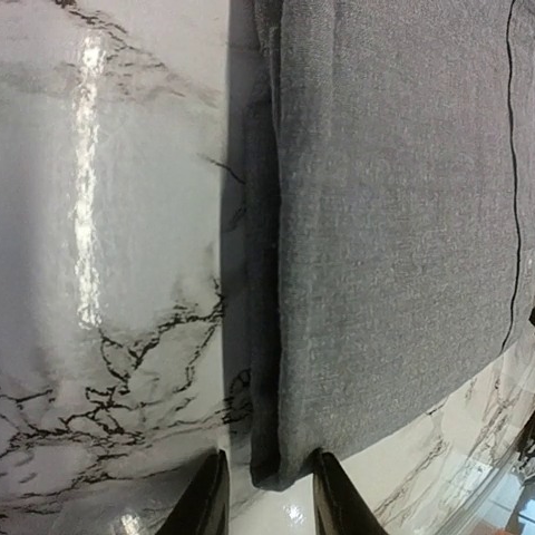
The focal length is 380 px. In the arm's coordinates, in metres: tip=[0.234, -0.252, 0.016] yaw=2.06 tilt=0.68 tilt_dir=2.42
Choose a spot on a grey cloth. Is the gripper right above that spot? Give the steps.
Grey cloth: at (400, 173)
Spot straight below the gripper: (271, 470)
Offset right in the picture ≈ 0.049 m
Offset up in the picture ≈ 0.078 m
Picture right, in the arm's axes = (cos(yaw), sin(yaw)) = (cos(2.06), sin(2.06)) = (-0.470, 0.883)
Picture up, in the arm's axes = (-sin(yaw), cos(yaw)) = (-0.883, -0.470)
Move = offset right × picture right + offset up × picture up = 0.049 × (-0.470, 0.883) + 0.078 × (-0.883, -0.470) = (-0.092, 0.007) m
Goal = tip + move = (0.234, -0.252) + (-0.092, 0.007) = (0.142, -0.245) m
Length of the move = √((-0.092)² + 0.007²) = 0.092 m
Lined up (within 0.02 m)? 0.092 ≥ 0.02, so no
